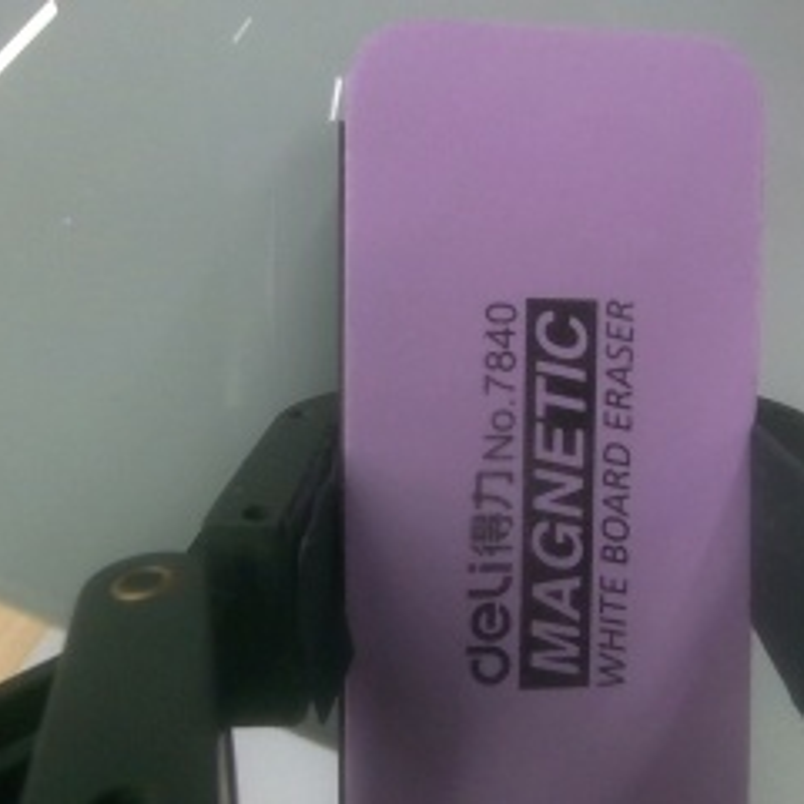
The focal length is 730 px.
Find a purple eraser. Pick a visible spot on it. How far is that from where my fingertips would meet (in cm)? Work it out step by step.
Where the fingertips would meet: at (531, 443), depth ≈ 11.2 cm
Purple eraser: at (557, 145), depth ≈ 8.3 cm
Ahead = object depth − fingertip depth = 8.3 − 11.2 = -2.9 cm
Right of the fingertips ≈ 0.0 cm
Down from the fingertips ≈ -3.6 cm
Straight-line distance = √(ahead² + right² + down²) = √((-2.9)² + 0.0² + (-3.6)²) = 4.6 cm
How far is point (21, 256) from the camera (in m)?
0.090
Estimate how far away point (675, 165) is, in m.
0.085
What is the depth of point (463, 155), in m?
0.082
